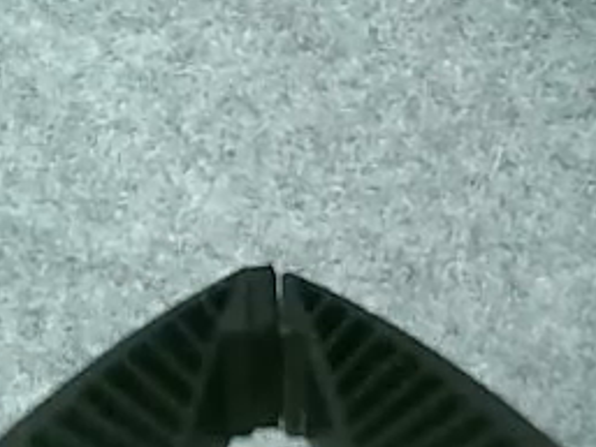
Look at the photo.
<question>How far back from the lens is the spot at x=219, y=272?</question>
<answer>~258 millimetres</answer>
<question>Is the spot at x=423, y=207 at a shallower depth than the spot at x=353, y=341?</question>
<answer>no</answer>
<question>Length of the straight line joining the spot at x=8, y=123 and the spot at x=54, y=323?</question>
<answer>~52 millimetres</answer>
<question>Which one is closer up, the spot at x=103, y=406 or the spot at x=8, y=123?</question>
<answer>the spot at x=103, y=406</answer>
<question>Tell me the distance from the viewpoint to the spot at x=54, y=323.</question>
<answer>~272 millimetres</answer>
